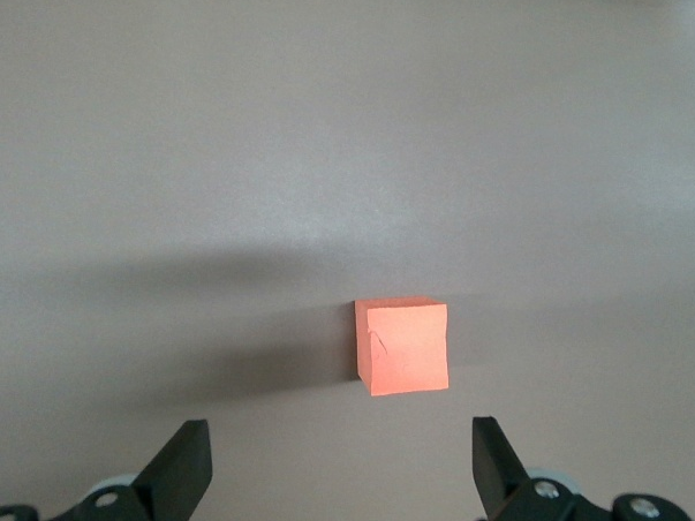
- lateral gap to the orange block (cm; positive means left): -3.2
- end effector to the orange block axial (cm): 14.7
